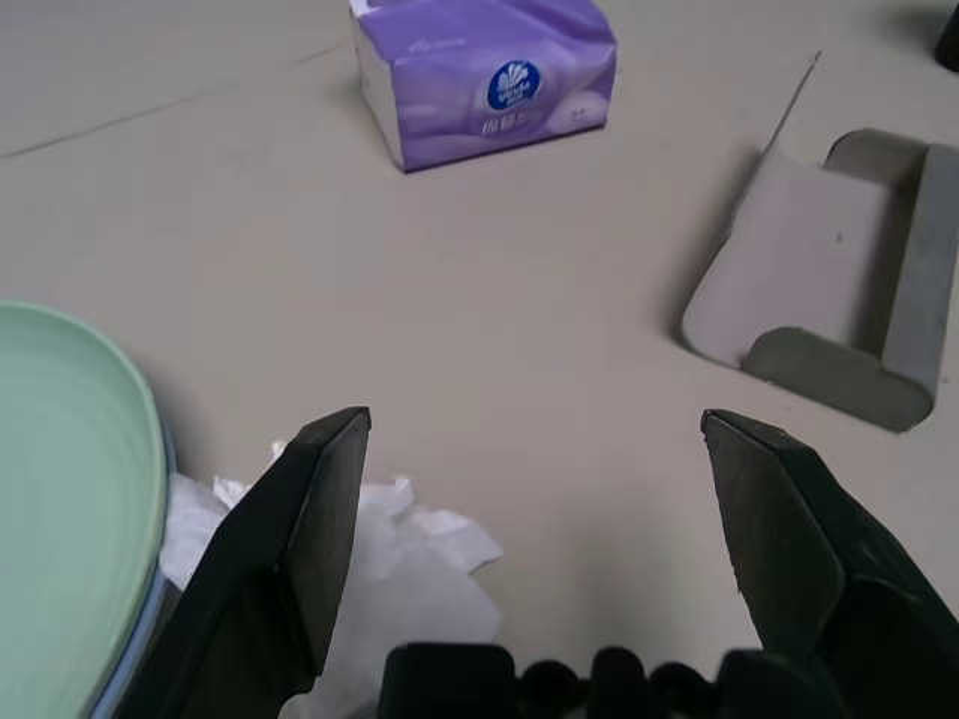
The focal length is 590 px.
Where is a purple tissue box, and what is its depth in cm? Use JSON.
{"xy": [487, 77], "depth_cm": 27.4}
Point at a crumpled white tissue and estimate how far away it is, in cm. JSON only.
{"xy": [393, 562], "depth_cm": 17.8}
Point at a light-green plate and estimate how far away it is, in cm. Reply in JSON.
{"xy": [68, 496], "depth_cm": 17.9}
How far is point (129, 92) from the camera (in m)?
0.365
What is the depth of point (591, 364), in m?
0.224
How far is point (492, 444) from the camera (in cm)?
20.3
